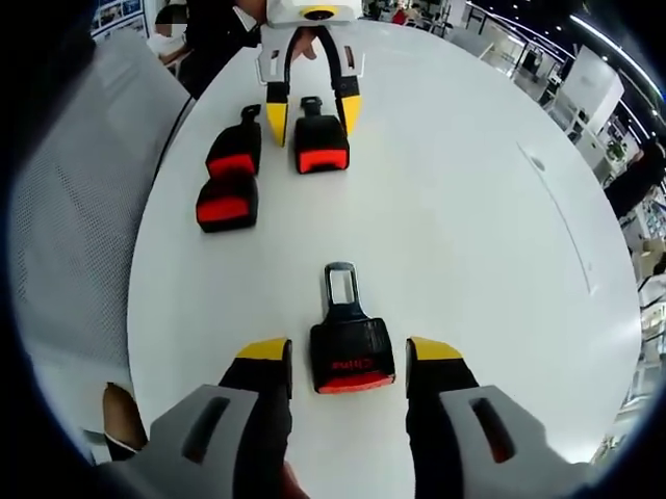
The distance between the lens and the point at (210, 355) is 12.7 cm.
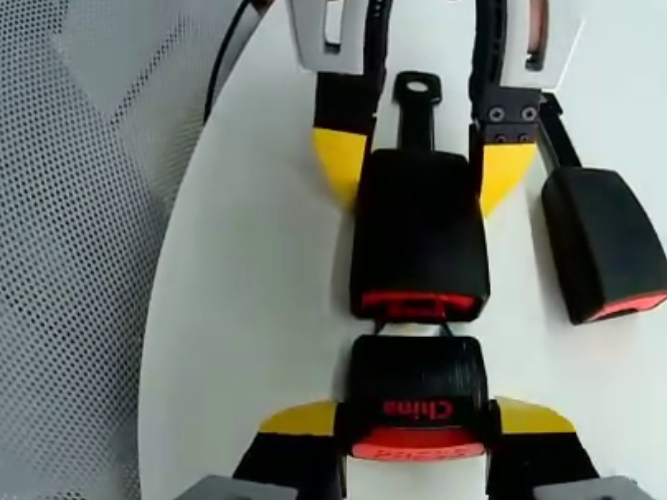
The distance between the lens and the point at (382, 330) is 13.7 cm.
